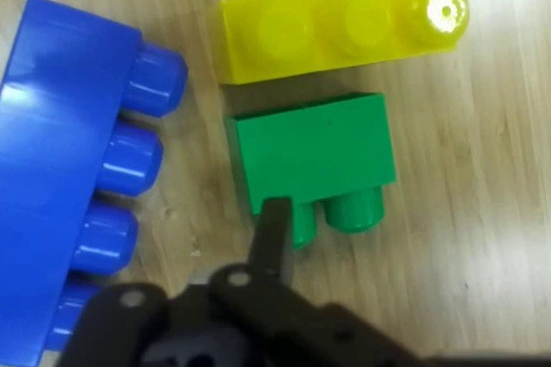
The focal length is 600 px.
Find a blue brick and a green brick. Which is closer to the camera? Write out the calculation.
Blue brick: at (38, 178), depth ≈ 20.8 cm
Green brick: at (315, 148), depth ≈ 23.5 cm
Comparison: 20.8 < 23.5
Answer: blue brick
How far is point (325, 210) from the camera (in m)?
0.258
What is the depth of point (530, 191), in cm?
31.1
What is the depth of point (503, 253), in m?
0.310
